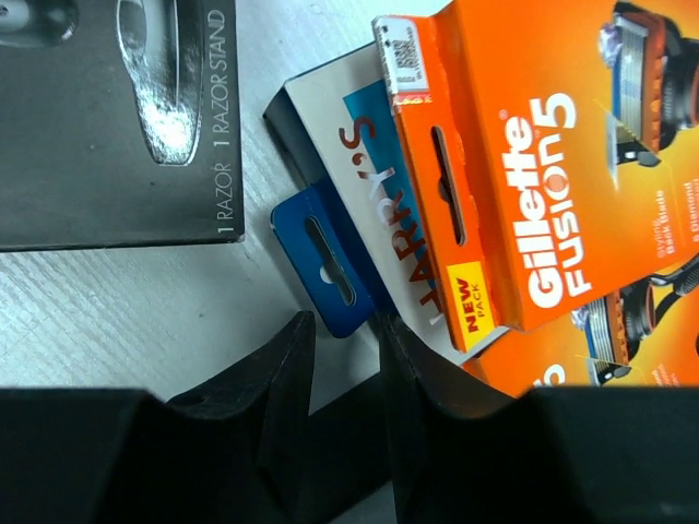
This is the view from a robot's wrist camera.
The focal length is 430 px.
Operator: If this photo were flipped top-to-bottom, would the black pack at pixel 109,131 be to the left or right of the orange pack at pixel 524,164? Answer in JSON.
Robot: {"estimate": "left"}
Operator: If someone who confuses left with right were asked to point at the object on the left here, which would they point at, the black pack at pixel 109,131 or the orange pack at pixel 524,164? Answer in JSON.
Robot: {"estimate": "the orange pack"}
